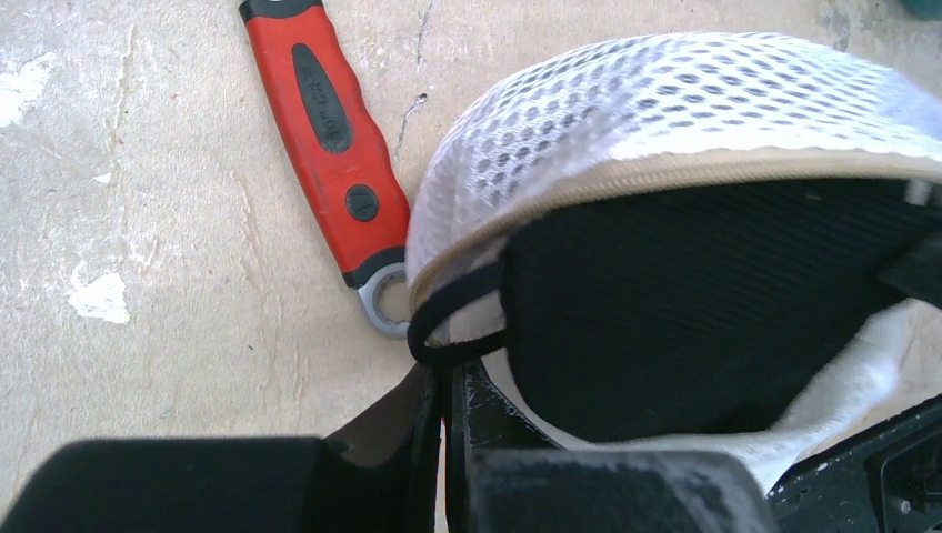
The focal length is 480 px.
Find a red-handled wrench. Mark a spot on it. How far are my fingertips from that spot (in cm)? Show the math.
Where the fingertips would meet: at (453, 352), depth ≈ 14.8 cm
Red-handled wrench: at (331, 136), depth ≈ 17.5 cm
Forward = object depth - fingertip depth = 17.5 - 14.8 = 2.7 cm
Right of the fingertips ≈ -4.6 cm
Down from the fingertips ≈ -7.5 cm
Total distance = √(forward² + right² + down²) = √(2.7² + (-4.6)² + (-7.5)²) = 9.2 cm
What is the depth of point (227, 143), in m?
0.18
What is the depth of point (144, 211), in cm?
16.7
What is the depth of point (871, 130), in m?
0.08
